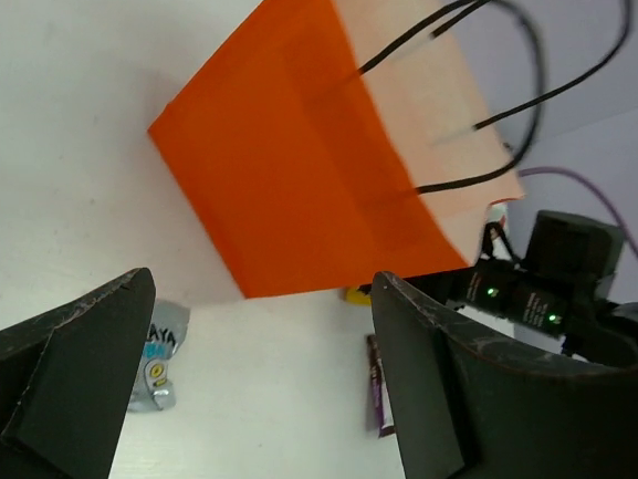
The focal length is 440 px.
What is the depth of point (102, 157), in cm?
41.4
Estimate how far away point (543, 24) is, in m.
0.664
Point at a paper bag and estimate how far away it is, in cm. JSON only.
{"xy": [300, 155], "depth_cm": 30.6}
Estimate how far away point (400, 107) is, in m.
0.360
